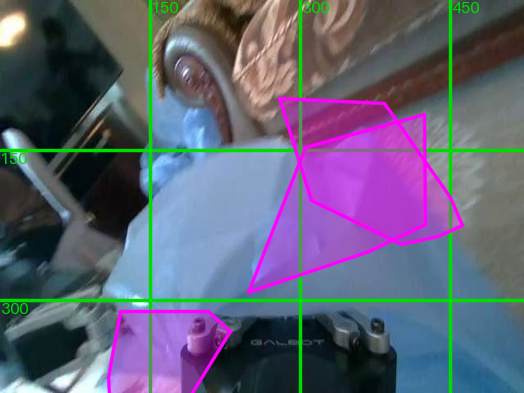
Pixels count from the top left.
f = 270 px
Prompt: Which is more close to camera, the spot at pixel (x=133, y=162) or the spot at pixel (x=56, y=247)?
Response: The spot at pixel (x=56, y=247)

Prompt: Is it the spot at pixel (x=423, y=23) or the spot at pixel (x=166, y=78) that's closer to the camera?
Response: The spot at pixel (x=423, y=23)

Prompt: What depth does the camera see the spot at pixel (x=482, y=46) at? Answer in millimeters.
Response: 620 mm

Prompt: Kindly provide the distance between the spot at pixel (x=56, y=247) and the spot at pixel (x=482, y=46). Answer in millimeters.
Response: 1967 mm

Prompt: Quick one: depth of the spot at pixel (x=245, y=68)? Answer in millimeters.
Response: 825 mm

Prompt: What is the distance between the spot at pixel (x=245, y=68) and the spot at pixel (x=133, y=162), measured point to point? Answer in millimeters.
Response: 1678 mm

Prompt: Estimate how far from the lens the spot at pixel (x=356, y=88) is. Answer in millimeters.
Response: 800 mm

